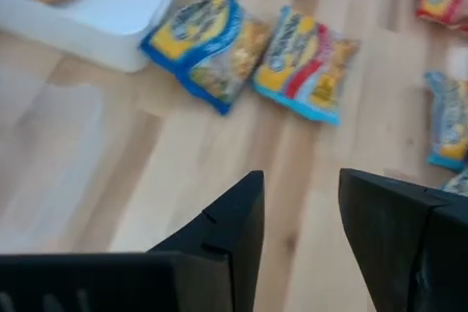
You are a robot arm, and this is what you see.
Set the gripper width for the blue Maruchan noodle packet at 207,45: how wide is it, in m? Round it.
It's about 0.10 m across.

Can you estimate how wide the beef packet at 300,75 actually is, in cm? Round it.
10 cm or so.

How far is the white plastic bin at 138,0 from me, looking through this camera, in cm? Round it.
The white plastic bin at 138,0 sits about 42 cm away.

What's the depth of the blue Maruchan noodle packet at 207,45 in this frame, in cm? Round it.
Looks like 37 cm.

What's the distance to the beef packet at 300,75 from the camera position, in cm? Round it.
The camera is 40 cm from the beef packet at 300,75.

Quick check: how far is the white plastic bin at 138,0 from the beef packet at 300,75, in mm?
About 225 mm, straight-line.

